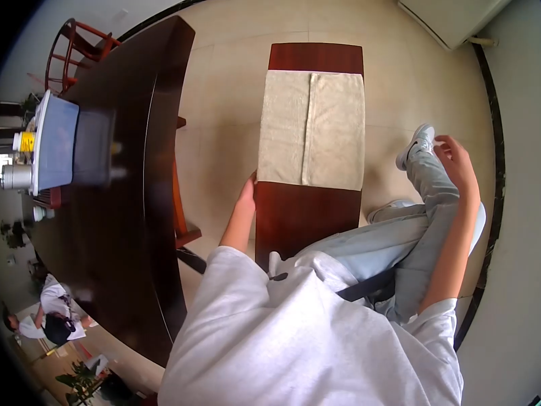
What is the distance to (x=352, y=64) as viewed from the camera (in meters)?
0.47

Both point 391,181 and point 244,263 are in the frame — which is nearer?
point 244,263

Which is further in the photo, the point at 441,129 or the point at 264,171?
the point at 441,129

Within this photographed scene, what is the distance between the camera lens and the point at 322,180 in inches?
21.17

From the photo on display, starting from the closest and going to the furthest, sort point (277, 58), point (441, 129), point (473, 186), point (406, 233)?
point (473, 186) < point (406, 233) < point (277, 58) < point (441, 129)

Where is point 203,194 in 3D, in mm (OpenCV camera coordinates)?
(-377, -49, 1131)

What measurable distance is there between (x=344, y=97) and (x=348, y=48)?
0.18 meters

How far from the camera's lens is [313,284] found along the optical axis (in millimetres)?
320

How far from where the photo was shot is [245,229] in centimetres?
52.8

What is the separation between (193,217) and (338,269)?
3.172ft

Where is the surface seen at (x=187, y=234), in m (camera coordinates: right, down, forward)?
(-0.445, 0.165, 1.038)

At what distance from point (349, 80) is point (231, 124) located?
0.71m

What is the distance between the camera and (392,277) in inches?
14.79

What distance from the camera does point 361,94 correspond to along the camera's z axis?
0.48 metres

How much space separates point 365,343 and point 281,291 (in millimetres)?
177

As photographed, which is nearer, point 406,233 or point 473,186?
point 473,186

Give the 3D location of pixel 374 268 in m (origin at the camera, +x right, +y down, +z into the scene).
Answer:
(0.212, 0.138, 0.378)

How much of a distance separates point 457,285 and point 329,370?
0.957ft

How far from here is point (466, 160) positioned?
0.879ft

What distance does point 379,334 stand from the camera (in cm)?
24.8

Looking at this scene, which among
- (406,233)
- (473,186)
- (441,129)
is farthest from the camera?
(441,129)

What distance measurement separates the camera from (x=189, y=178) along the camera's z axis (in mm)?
1142

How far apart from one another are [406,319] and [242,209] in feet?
1.64
